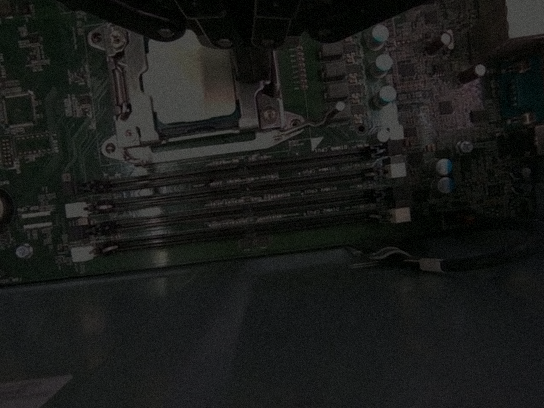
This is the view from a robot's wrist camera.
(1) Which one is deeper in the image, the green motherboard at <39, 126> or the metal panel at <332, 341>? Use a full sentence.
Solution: Between the metal panel at <332, 341> and the green motherboard at <39, 126>, the more distant from the lens is the green motherboard.
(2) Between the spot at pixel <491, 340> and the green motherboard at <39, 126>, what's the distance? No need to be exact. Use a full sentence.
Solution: distance from the spot at pixel <491, 340> to the green motherboard at <39, 126> is roughly 0.21 m
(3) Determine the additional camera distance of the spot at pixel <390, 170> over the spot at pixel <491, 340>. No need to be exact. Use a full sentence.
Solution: The offset in depth of the spot at pixel <390, 170> relative to the spot at pixel <491, 340> is 0.08 m.
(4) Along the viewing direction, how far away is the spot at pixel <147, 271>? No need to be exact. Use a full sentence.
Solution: The camera sees the spot at pixel <147, 271> at a depth of 0.17 m.
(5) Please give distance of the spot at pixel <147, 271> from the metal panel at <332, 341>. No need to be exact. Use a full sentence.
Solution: The segment joining the spot at pixel <147, 271> and the metal panel at <332, 341> has a length of 0.12 m.
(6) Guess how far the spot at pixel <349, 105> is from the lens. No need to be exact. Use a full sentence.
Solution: The camera sees the spot at pixel <349, 105> at a depth of 0.17 m.
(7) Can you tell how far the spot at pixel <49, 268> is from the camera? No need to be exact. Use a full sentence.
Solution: The spot at pixel <49, 268> appears at a camera distance of 0.18 m.
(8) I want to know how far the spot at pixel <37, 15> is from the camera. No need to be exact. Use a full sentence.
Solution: The camera sees the spot at pixel <37, 15> at a depth of 0.17 m.
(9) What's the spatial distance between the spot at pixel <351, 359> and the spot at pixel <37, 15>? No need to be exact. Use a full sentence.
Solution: distance from the spot at pixel <351, 359> to the spot at pixel <37, 15> is roughly 0.21 m
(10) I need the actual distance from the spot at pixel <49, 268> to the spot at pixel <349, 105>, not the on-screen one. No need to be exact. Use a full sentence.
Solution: The segment joining the spot at pixel <49, 268> and the spot at pixel <349, 105> has a length of 0.18 m.
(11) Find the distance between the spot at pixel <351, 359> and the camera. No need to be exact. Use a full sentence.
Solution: The camera sees the spot at pixel <351, 359> at a depth of 0.07 m.
